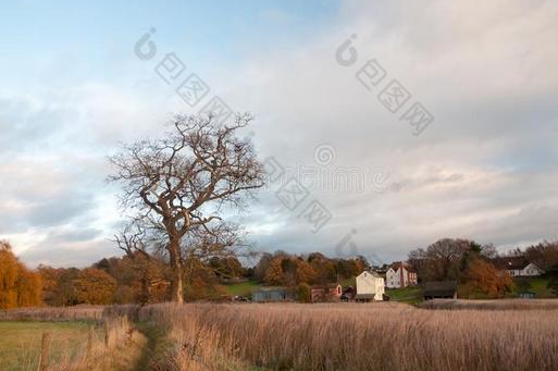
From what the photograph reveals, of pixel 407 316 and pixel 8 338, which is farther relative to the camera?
pixel 8 338

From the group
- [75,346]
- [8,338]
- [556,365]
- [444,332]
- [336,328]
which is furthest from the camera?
[8,338]

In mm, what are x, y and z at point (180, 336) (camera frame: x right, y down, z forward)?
(-2962, 4522, 14744)

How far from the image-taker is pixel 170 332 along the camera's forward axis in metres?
18.1

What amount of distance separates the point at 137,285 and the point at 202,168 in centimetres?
1622

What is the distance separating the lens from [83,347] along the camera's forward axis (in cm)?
1275

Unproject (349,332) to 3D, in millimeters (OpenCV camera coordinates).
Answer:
(1637, 3404, 11420)

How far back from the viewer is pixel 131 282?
4460 centimetres

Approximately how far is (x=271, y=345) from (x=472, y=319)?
5206 millimetres

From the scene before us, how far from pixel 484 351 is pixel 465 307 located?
30.6 m

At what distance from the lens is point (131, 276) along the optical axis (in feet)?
114

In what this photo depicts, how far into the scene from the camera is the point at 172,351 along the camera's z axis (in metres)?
11.9

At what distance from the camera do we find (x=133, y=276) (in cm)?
3308

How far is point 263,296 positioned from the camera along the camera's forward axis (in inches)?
3125

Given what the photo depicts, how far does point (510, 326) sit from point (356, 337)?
124 inches

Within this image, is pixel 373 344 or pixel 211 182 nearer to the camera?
pixel 373 344

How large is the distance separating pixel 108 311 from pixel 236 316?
2410cm

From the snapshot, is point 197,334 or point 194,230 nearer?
point 197,334

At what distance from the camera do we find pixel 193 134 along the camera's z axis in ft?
82.2

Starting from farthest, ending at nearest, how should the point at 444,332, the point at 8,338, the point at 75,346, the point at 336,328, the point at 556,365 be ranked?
the point at 8,338 > the point at 75,346 > the point at 336,328 > the point at 444,332 > the point at 556,365

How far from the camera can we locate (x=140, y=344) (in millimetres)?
18266

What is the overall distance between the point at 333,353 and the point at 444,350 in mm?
3735

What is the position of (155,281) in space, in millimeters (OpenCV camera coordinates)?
(-7112, 5489, 28200)
